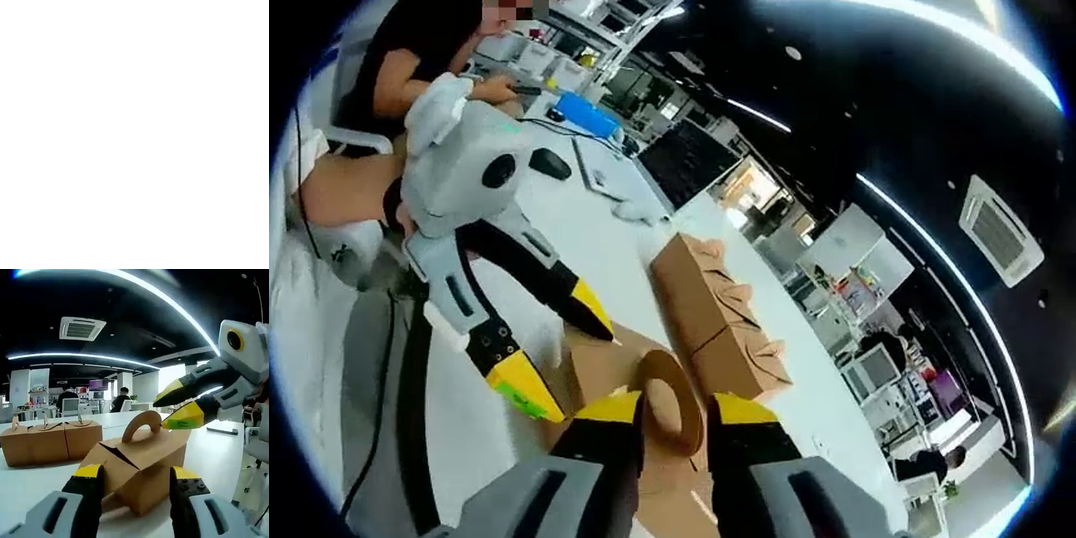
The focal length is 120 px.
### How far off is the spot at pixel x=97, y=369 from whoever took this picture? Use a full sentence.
The distance between the camera and the spot at pixel x=97, y=369 comes out to 531.9 centimetres.

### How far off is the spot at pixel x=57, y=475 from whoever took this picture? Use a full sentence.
The distance between the camera and the spot at pixel x=57, y=475 comes out to 17.0 centimetres.

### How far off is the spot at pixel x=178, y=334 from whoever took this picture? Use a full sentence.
The distance between the camera and the spot at pixel x=178, y=334 comes out to 284.7 centimetres.

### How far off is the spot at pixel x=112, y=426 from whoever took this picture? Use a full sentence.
The distance between the camera and the spot at pixel x=112, y=426 comes out to 63.2 centimetres.

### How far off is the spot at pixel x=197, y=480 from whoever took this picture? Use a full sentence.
The distance between the camera and the spot at pixel x=197, y=480 comes out to 7.0 centimetres.

